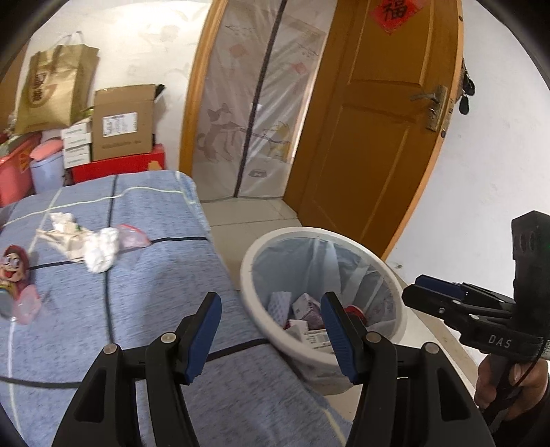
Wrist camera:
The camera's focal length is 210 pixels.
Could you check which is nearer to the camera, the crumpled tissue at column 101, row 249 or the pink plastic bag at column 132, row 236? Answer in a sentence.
Of the crumpled tissue at column 101, row 249 and the pink plastic bag at column 132, row 236, the shallower in depth is the crumpled tissue.
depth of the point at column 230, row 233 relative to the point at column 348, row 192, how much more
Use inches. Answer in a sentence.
Relative to the point at column 348, row 192, the point at column 230, row 233 is further back by 9.3 inches.
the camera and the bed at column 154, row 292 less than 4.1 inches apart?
No
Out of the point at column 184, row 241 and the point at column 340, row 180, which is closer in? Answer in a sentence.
Weighing the point at column 184, row 241 against the point at column 340, row 180 for camera distance, the nearer is the point at column 184, row 241.
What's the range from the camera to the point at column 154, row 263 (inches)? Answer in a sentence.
Relative to the camera, the point at column 154, row 263 sits at a depth of 8.6 inches.
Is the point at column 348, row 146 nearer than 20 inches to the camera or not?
No
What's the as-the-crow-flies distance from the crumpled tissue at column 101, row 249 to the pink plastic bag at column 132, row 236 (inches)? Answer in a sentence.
The straight-line distance between the crumpled tissue at column 101, row 249 and the pink plastic bag at column 132, row 236 is 2.2 inches.
